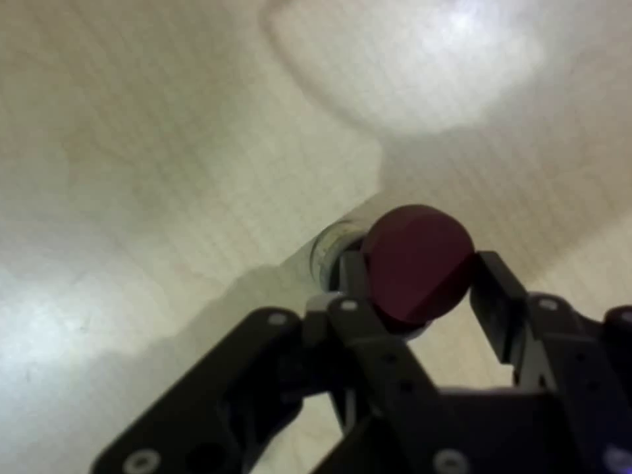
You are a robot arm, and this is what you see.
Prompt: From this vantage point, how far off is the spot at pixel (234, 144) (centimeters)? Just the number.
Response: 25.4

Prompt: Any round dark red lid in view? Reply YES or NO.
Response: YES.

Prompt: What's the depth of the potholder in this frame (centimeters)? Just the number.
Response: Not visible.

